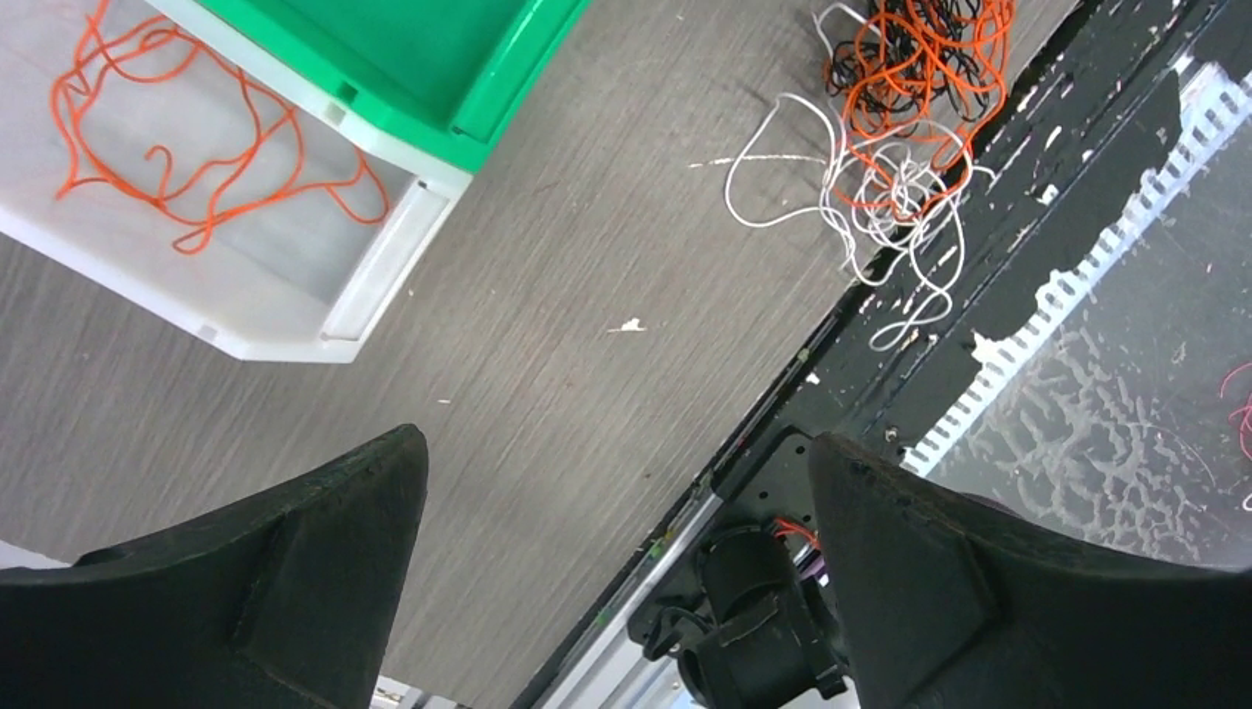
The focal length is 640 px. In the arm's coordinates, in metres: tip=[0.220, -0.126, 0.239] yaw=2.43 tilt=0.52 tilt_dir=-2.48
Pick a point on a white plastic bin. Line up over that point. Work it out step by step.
White plastic bin: pixel (288, 287)
Going straight down, the gripper lands at: (575, 248)
Error right in the picture ≈ -0.155 m
Error up in the picture ≈ -0.016 m
Picture right, in the arm's axes = (cos(yaw), sin(yaw)) = (cos(2.43), sin(2.43)) = (-0.757, 0.653)
Picture up, in the arm's axes = (-sin(yaw), cos(yaw)) = (-0.653, -0.757)
Move = error right * picture right + error up * picture up = -0.155 * (-0.757, 0.653) + (-0.016) * (-0.653, -0.757) = (0.128, -0.089) m
Goal = tip + move = (0.220, -0.126) + (0.128, -0.089) = (0.348, -0.215) m
Distance to move = sqrt(0.128^2 + (-0.089)^2) = 0.156 m
Lined up before the move (within 0.02 m)? 0.156 >= 0.02, so no
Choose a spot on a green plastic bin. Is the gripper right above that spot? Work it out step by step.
Green plastic bin: pixel (428, 65)
Going straight down, the gripper lands at: (575, 248)
Error right in the picture ≈ -0.070 m
Error up in the picture ≈ 0.094 m
Picture right, in the arm's axes = (cos(yaw), sin(yaw)) = (cos(2.43), sin(2.43)) = (-0.757, 0.653)
Picture up, in the arm's axes = (-sin(yaw), cos(yaw)) = (-0.653, -0.757)
Move = error right * picture right + error up * picture up = -0.070 * (-0.757, 0.653) + 0.094 * (-0.653, -0.757) = (-0.008, -0.117) m
Goal = tip + move = (0.220, -0.126) + (-0.008, -0.117) = (0.212, -0.243) m
Distance to move = sqrt((-0.008)^2 + (-0.117)^2) = 0.117 m
Lined up (within 0.02 m)? 0.117 >= 0.02, so no
